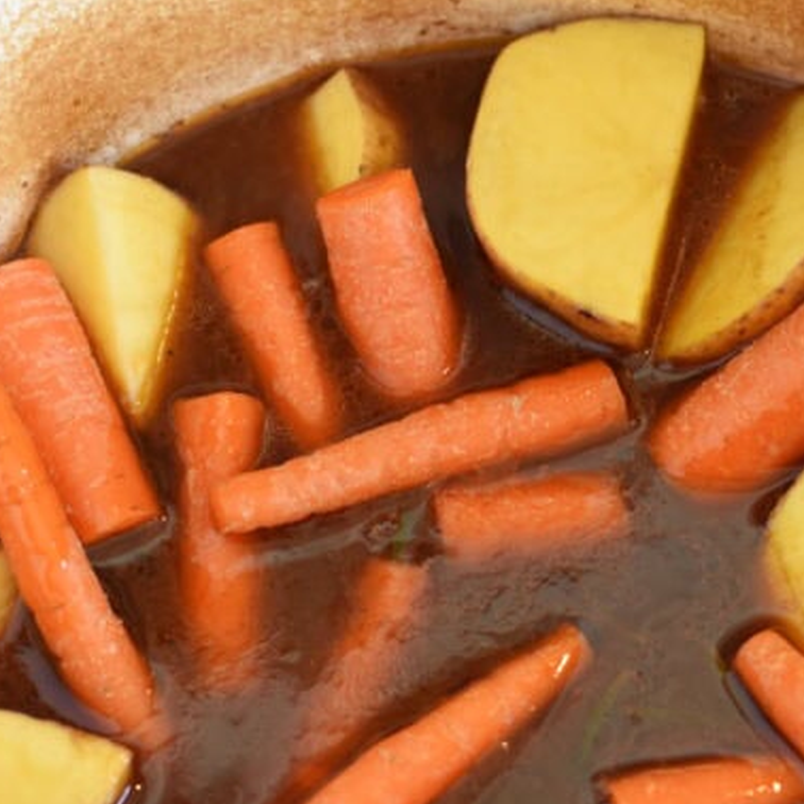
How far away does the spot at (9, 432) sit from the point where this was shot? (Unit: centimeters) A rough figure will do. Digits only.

58

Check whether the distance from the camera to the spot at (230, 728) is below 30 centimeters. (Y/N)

N.

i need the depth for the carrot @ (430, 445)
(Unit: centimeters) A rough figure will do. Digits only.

59

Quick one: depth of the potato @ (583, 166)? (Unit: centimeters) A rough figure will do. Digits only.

60

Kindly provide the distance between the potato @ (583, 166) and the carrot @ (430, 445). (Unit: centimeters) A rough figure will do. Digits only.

6

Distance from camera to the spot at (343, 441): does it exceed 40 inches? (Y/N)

N.

